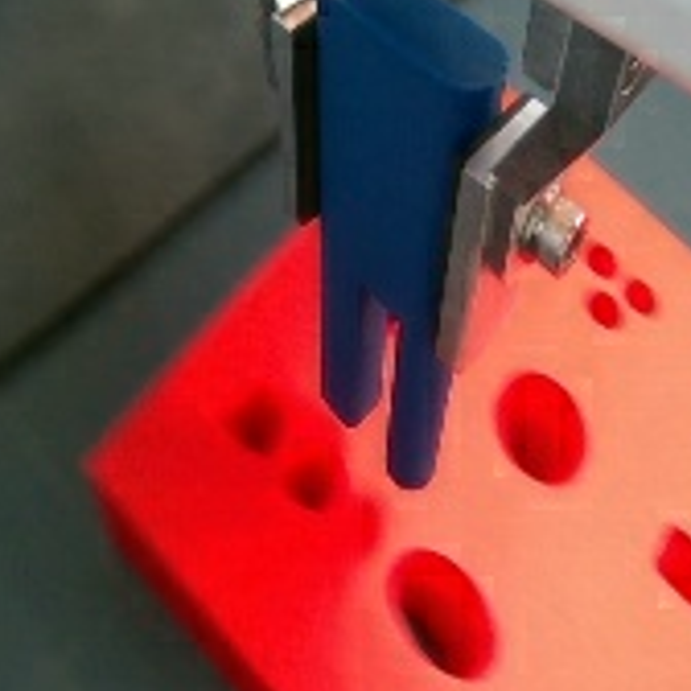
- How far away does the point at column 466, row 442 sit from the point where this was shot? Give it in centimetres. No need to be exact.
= 23
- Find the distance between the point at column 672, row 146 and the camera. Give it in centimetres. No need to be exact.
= 40
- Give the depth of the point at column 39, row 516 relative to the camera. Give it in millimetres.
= 241
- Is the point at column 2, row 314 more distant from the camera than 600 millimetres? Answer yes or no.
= No
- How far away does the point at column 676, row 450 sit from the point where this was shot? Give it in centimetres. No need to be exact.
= 25
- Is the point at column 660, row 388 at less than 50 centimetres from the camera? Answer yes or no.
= Yes
